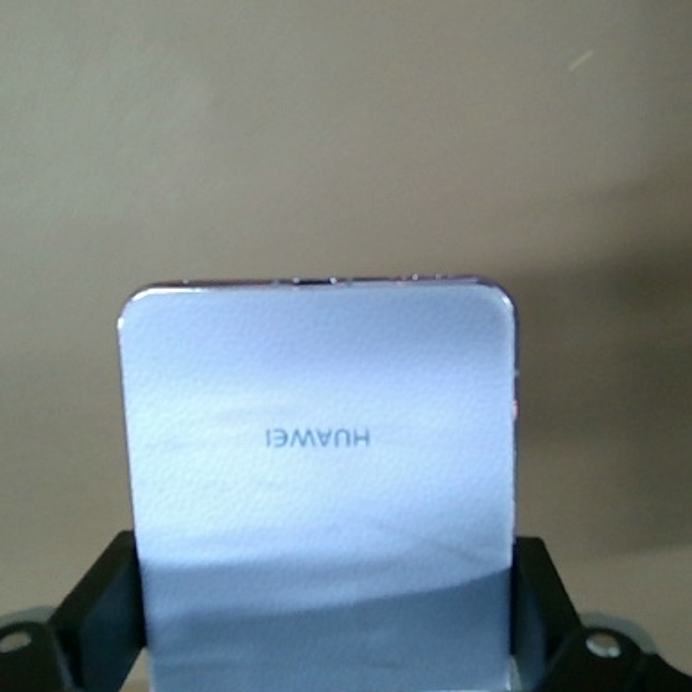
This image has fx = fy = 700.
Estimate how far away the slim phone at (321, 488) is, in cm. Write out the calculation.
Physical size ≈ 7.5 cm
Opposite edges: (132, 491), (514, 485)
Apparent size = √((514 − 132)² + (491 − 485)²) = 382 px
Distance from the camera = focal length × physical size ÷ apparent size = 700 × 7.5 ÷ 382 = 13.7 cm
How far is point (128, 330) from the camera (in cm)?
13.3
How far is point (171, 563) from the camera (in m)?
0.137
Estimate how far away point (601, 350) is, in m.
0.385
